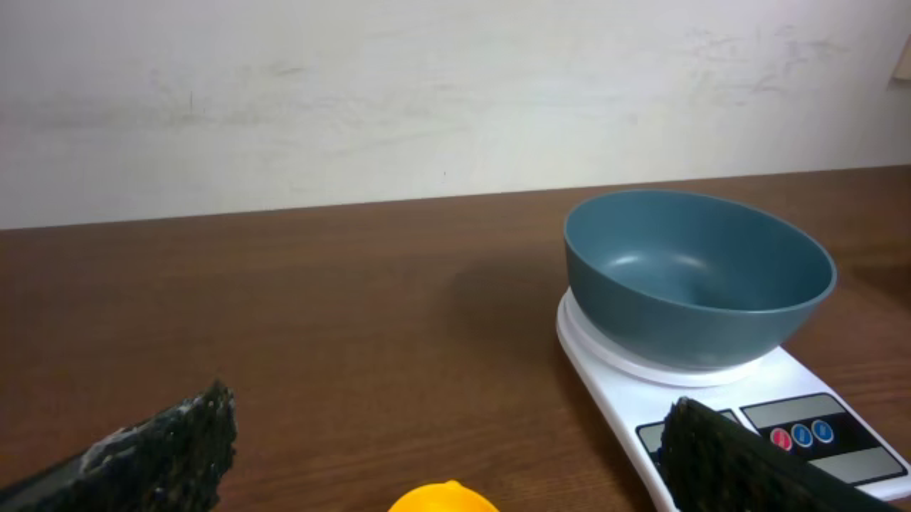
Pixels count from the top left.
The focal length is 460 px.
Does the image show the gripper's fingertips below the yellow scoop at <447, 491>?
No.
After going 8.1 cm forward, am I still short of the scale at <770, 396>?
Yes
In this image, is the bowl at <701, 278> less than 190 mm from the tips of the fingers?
No
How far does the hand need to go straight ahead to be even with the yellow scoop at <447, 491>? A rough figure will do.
About 8 cm along the axis.
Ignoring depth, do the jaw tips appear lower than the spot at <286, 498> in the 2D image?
No.
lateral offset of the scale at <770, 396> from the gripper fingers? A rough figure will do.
Close to 20 cm right.
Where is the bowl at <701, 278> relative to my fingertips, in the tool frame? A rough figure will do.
It's 20 cm right, 11 cm down and 26 cm forward.
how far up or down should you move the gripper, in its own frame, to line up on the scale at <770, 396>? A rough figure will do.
It's 14 cm down in the gripper's frame.
